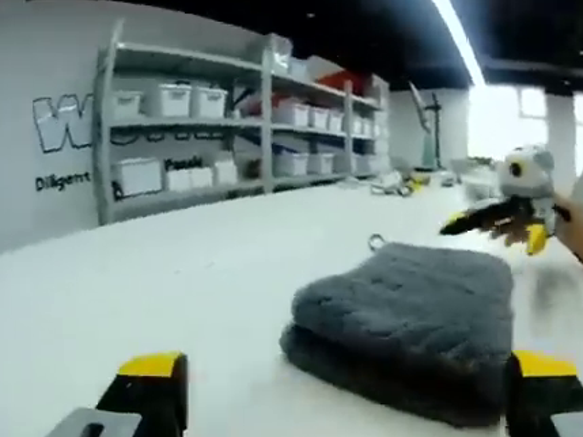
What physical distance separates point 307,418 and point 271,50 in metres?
3.01

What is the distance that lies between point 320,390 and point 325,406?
1.7 cm

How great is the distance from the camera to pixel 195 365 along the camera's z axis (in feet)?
0.71

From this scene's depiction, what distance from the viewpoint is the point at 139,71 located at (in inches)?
81.46

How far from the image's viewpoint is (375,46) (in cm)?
391.7

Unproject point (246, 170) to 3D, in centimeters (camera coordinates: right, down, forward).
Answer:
(-52.5, -55.2, 328.3)

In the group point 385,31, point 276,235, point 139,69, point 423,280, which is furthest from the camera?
point 385,31

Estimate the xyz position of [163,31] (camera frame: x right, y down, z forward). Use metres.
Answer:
(-1.375, -1.853, 2.259)

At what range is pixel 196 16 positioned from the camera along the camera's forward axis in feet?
8.14

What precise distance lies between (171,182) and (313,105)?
2651 millimetres

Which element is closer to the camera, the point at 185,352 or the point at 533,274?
the point at 185,352

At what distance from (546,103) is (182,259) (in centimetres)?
643.4

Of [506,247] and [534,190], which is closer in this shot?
[534,190]

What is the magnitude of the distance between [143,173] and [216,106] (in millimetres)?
800

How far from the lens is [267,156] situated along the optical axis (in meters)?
2.71

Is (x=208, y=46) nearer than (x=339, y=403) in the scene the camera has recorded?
No

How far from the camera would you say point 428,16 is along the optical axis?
2.77 meters

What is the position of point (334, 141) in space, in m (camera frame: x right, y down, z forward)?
(0.672, -1.236, 4.491)

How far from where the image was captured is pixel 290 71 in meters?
2.91

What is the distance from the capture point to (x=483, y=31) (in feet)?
9.34

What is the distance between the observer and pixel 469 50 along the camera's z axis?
3.00 metres

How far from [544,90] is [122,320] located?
664.5 cm

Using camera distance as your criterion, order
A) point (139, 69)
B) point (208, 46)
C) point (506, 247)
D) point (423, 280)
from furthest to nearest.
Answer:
point (208, 46)
point (139, 69)
point (506, 247)
point (423, 280)
